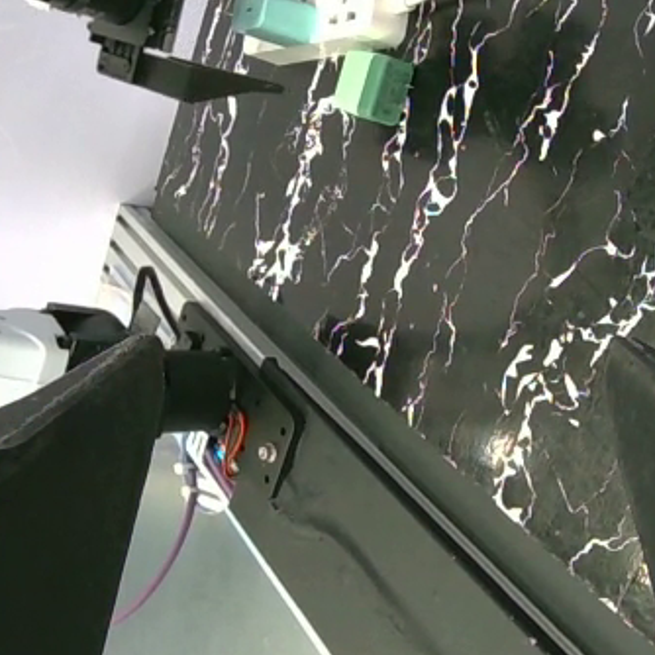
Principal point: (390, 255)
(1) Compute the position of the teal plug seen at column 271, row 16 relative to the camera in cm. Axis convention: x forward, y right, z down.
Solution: (50.7, -7.8, -15.8)
